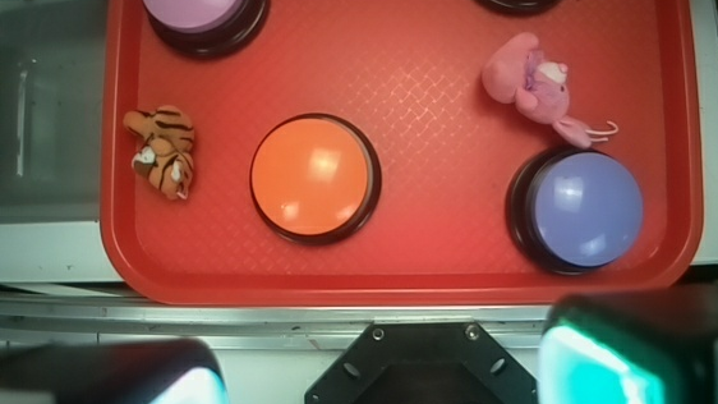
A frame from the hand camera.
**Question:** How wide is the orange button, so I know how far to open the claw?
(A) 3.5 cm
(B) 7.7 cm
(C) 16.9 cm
**Answer:** B

**Question:** Checking: how far is the pink toy from my camera right now?
(A) 25.6 cm
(B) 14.3 cm
**Answer:** A

